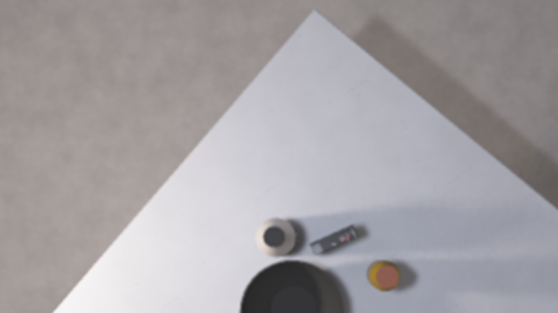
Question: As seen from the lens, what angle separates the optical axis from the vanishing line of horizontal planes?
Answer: 82°.

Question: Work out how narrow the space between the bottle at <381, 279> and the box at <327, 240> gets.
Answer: 5 cm.

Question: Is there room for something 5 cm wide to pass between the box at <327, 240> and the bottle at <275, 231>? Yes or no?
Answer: No.

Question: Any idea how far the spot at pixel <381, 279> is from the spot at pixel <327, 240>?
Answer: 10 cm.

